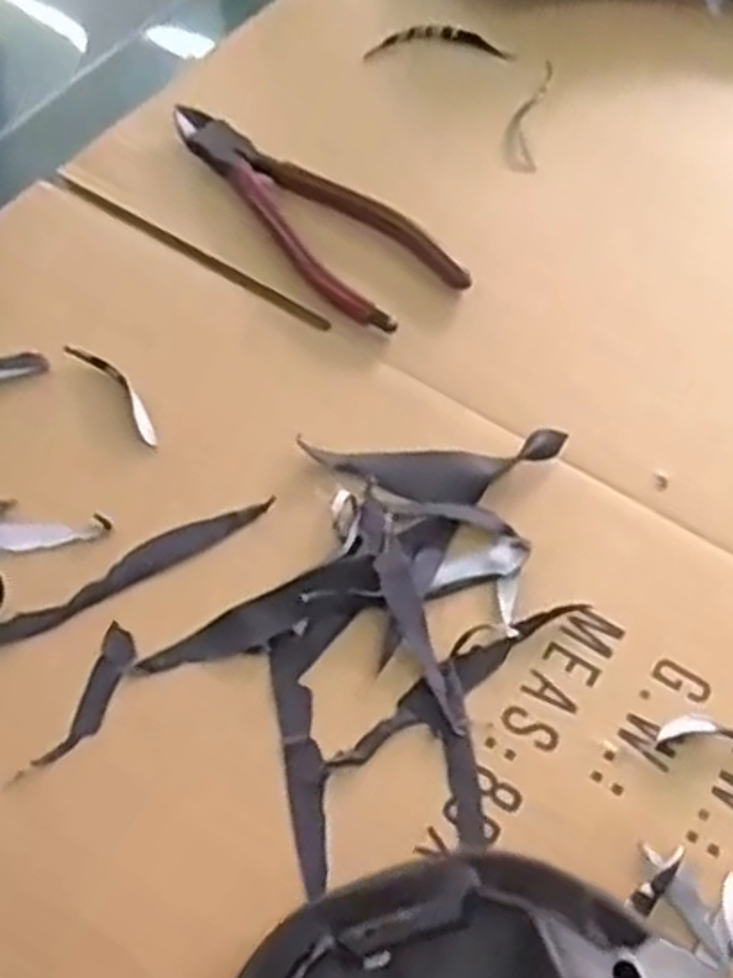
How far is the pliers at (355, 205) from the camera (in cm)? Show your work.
Edge pixels: (176, 106), (469, 286)
Real span across the line of sight ≈ 14.7 cm
Span in the image = √((469 − 176)² + (286 − 106)²) = 344 px
Focal length ≈ 1050 px
Depth = focal length × real span / span in the image = 1050 × 14.7 / 344 = 44.9 cm
